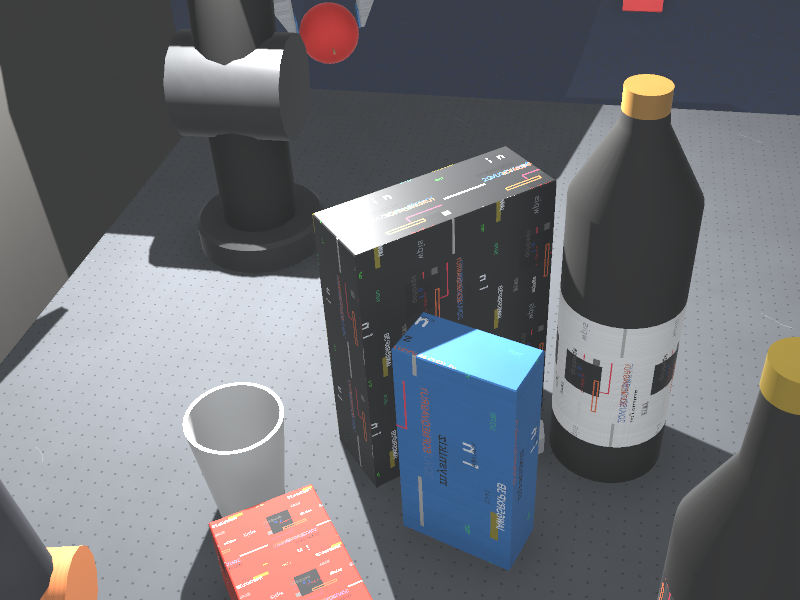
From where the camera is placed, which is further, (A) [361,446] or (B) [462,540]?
(A) [361,446]

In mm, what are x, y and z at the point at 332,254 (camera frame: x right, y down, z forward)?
(-45, -31, 638)

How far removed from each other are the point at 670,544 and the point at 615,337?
192 millimetres

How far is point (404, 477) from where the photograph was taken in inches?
26.54

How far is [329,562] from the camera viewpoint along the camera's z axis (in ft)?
2.00

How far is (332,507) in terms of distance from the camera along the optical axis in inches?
28.63

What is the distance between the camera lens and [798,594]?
1.425 feet

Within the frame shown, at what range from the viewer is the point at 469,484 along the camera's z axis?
2.101 feet

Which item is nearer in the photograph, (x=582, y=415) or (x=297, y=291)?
(x=582, y=415)

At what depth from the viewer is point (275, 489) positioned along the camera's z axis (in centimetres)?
70.0

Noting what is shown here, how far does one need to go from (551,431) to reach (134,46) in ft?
2.50

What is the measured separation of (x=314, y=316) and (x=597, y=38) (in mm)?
2499

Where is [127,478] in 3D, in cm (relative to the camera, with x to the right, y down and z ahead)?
(-21.8, 14.3, 76.0)

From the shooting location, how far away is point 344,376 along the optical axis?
27.95 inches

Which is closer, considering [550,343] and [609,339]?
[609,339]

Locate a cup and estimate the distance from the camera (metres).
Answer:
(237,429), 0.722 metres

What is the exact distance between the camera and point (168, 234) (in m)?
1.03

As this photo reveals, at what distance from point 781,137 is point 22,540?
0.97 meters
